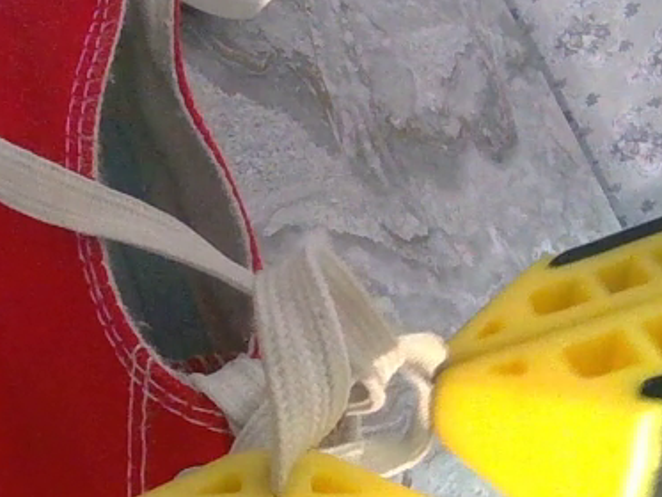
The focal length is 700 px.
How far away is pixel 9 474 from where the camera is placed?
106mm

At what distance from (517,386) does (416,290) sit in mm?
193

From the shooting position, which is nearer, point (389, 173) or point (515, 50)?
point (389, 173)

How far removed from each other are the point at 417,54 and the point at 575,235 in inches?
7.59

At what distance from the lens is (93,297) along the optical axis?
10.8cm

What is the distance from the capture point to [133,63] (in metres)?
0.134

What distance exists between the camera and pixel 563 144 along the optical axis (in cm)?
59.6

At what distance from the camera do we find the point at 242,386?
0.343 ft

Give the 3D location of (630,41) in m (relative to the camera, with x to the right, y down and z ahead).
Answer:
(0.278, -0.193, 0.671)

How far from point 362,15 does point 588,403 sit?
31.2cm

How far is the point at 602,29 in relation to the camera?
68.0cm

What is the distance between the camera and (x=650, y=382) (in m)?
0.109

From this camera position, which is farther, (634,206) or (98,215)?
(634,206)

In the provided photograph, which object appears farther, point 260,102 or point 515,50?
point 515,50

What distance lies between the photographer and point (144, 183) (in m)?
0.133

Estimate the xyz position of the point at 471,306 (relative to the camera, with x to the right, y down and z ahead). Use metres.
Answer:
(0.067, 0.028, 0.348)

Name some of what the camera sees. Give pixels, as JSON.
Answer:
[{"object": "laces", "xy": [295, 336]}]

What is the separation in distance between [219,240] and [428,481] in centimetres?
16.8
